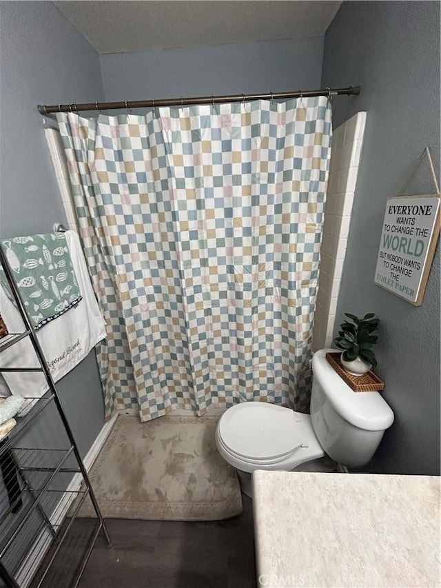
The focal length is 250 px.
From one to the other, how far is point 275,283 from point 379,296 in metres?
0.54

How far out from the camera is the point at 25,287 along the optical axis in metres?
0.93

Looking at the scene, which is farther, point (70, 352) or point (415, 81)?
point (70, 352)

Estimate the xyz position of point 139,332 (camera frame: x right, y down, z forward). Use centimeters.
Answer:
(-49, 23, 150)

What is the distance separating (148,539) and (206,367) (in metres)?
0.84

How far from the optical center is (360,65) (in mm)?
1071

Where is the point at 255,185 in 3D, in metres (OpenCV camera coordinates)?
(0.18, -0.54, 1.24)

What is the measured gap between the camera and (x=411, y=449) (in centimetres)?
83

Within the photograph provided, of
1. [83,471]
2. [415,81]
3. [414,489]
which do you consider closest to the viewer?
[414,489]

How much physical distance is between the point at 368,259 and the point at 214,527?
143 centimetres

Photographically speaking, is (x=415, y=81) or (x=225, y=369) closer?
(x=415, y=81)

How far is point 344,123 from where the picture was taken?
3.93ft

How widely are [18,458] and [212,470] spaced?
932mm

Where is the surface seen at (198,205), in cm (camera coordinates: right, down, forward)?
(-11, -45, 128)

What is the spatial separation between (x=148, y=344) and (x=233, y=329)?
1.76 feet

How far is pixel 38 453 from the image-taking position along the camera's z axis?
3.61 ft

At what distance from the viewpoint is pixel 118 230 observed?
132cm

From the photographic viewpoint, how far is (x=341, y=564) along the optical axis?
470 mm

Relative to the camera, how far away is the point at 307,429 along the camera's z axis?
4.01 feet

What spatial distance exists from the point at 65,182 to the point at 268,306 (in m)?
1.28

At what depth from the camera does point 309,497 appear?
574mm

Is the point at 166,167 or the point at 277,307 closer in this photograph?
the point at 166,167

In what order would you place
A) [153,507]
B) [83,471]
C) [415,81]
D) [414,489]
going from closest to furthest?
[414,489]
[415,81]
[83,471]
[153,507]
